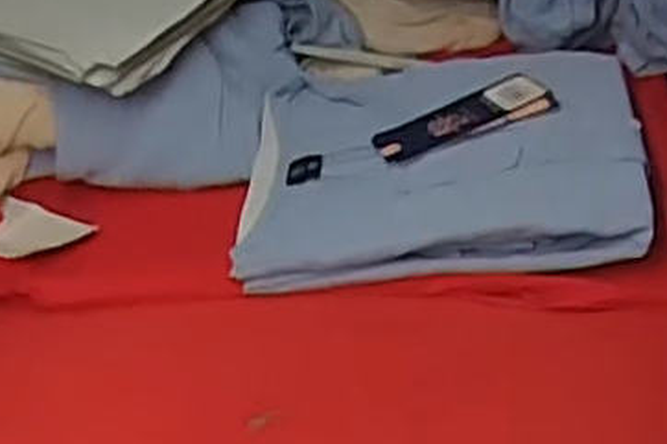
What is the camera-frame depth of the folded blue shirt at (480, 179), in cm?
72.0
